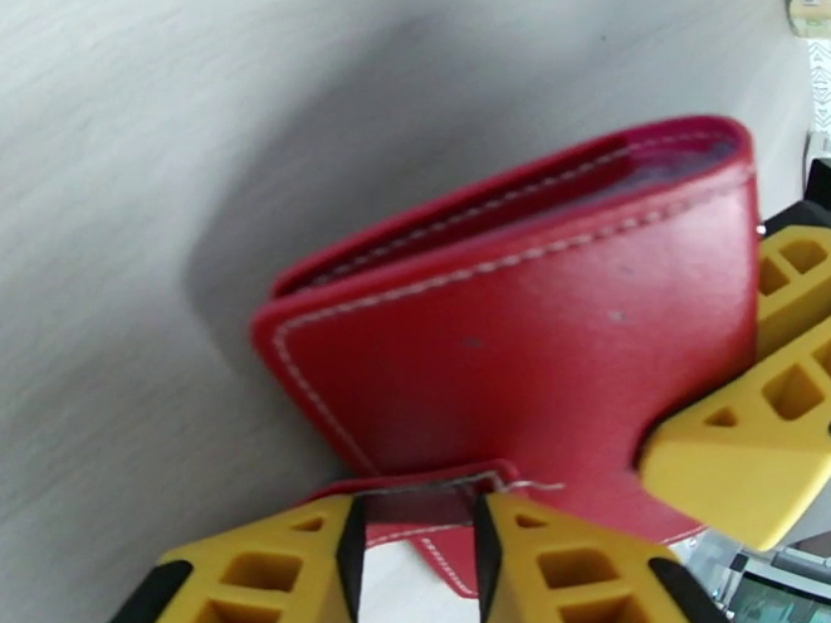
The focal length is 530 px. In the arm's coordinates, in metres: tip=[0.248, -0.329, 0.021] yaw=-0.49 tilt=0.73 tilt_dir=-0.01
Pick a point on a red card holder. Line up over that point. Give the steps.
Red card holder: pixel (518, 322)
Where the gripper would land: (413, 531)
Offset right in the picture ≈ 0.001 m
Offset up in the picture ≈ 0.045 m
Picture right, in the arm's axes = (cos(yaw), sin(yaw)) = (cos(-0.49), sin(-0.49)) = (0.882, -0.471)
Picture up, in the arm's axes = (-sin(yaw), cos(yaw)) = (0.471, 0.882)
Move = offset right · picture right + offset up · picture up = 0.001 · (0.882, -0.471) + 0.045 · (0.471, 0.882) = (0.022, 0.039) m
Target = tip + move = (0.248, -0.329) + (0.022, 0.039) = (0.270, -0.290) m
Distance to move = √(0.022² + 0.039²) = 0.045 m
Lined up before moving (within 0.02 m)? 0.045 ≥ 0.02, so no
